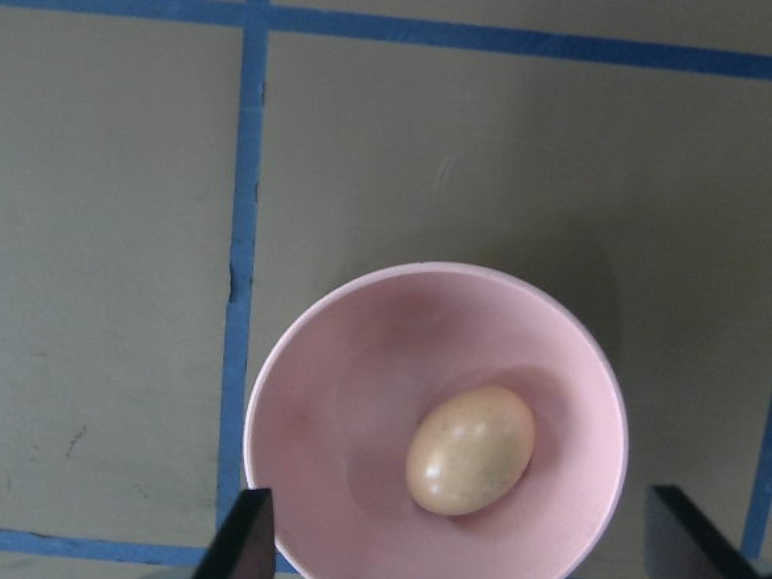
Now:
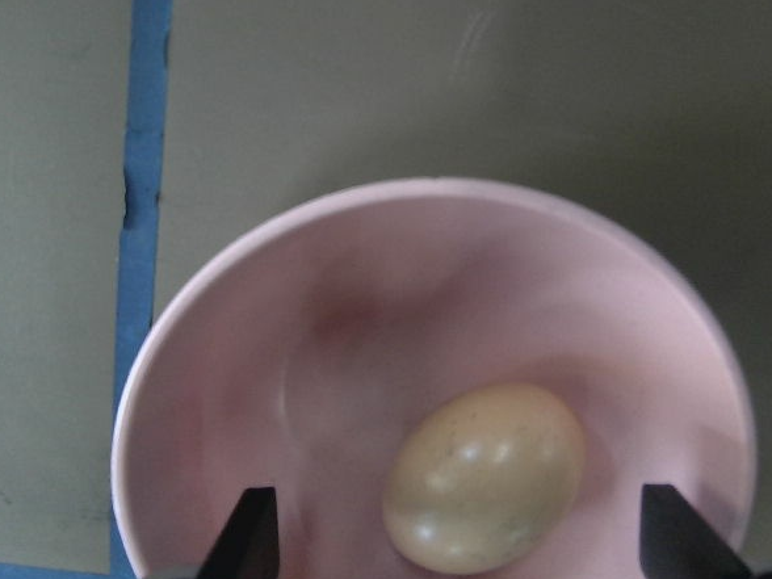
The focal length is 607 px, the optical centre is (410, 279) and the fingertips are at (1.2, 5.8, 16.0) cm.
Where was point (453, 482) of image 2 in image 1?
[448, 452]
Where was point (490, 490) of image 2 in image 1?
[472, 455]
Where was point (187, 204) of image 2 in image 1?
[269, 284]
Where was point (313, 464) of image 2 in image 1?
[358, 450]
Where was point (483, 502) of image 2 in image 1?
[468, 463]
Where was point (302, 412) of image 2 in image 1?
[349, 417]
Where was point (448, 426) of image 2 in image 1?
[444, 416]
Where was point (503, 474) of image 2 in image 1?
[480, 444]
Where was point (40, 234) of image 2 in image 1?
[174, 309]
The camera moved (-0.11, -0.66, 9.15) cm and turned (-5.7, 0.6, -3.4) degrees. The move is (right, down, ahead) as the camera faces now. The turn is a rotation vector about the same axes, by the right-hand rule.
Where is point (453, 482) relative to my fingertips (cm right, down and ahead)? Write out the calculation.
Match in image 1: (448, 452)
Lens distortion: small
Corrected for the turn = (448, 452) rotated by (5.7, -0.6, 3.4) degrees = (433, 390)
Parallax in y = 390 - 482 = -92 px
Pixels from centre = 390 - 279 = 111 px
Depth = (focal length * move down - pixels from centre * move ahead) / parallax = (607 * (-0.66) - 111 * 9.15) / (-92) = (-400.62 - 1015.65) / (-92) = -1416.27 / (-92) = 15.4 cm
Right of the camera = (x - centre x) * depth / focal length = (453 - 410) * 15.4 / 607 = 1.1 cm
Down from the camera = (y - centre y) * depth / focal length = (482 - 279) * 15.4 / 607 = 5.2 cm
From the fingertips = (right, down, depth) - fingertips = (1.1, 5.2, 15.4) - (1.2, 5.8, 16.0) = (-0.1, -0.6, -0.6) cm
Would the fingertips close on that exact spot? yes
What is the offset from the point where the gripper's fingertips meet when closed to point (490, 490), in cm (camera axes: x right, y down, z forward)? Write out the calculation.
Match in image 1: (472, 455)
Lens distortion: small
Corrected for the turn = (472, 455) rotated by (5.7, -0.6, 3.4) degrees = (456, 394)
Parallax in y = 394 - 490 = -96 px
Pixels from centre = 394 - 279 = 115 px
Depth = (focal length * move down - pixels from centre * move ahead) / parallax = (607 * (-0.66) - 115 * 9.15) / (-96) = (-400.62 - 1052.25) / (-96) = -1452.87 / (-96) = 15.1 cm
Right of the camera = (x - centre x) * depth / focal length = (490 - 410) * 15.1 / 607 = 2.0 cm
Down from the camera = (y - centre y) * depth / focal length = (490 - 279) * 15.1 / 607 = 5.2 cm
From the fingertips = (right, down, depth) - fingertips = (2.0, 5.2, 15.1) - (1.2, 5.8, 16.0) = (0.8, -0.6, -0.9) cm
Would the fingertips close on that exact spot? yes
